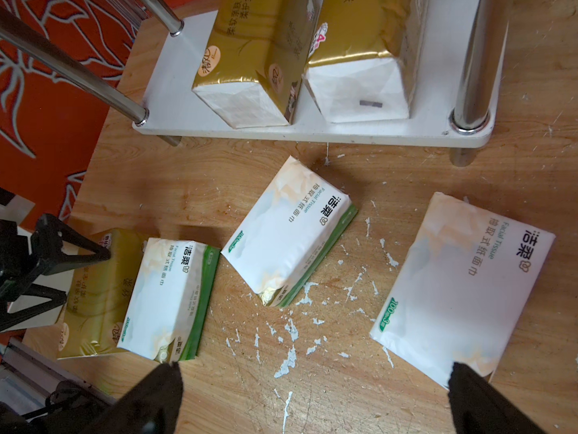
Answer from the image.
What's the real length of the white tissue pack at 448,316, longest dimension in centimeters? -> about 12.9 cm
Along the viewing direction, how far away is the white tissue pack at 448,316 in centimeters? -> about 20.8 cm
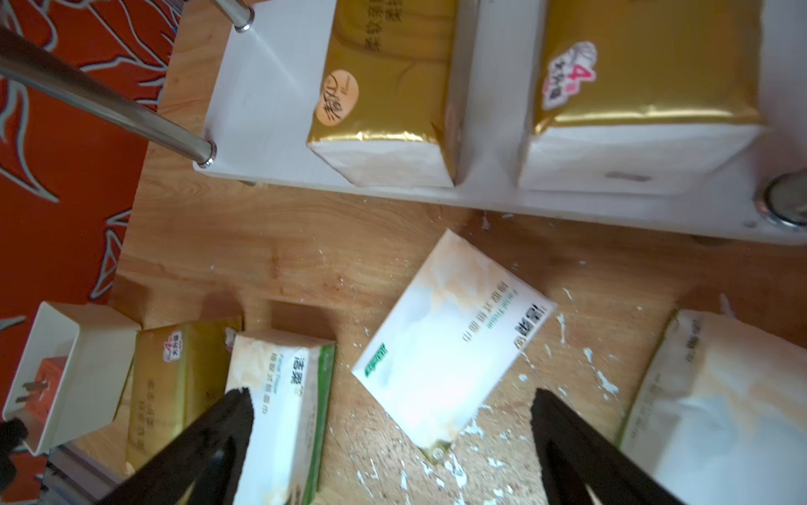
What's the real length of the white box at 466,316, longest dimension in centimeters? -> about 13.2 cm
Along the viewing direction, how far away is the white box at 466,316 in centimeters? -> about 20.4 cm
